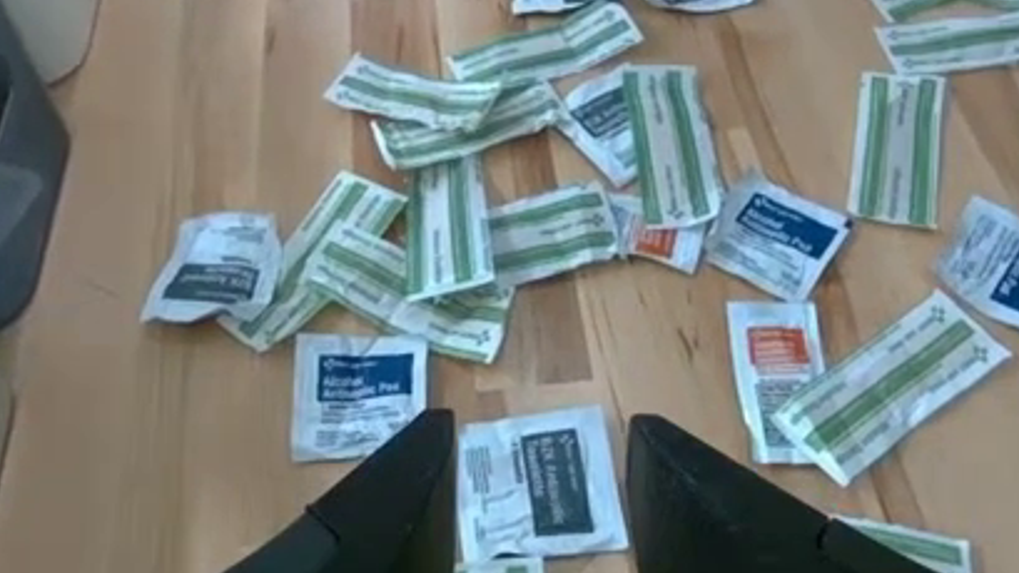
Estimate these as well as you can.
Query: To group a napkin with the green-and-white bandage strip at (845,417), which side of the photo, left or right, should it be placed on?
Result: right
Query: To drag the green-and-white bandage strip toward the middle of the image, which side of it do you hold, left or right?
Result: left
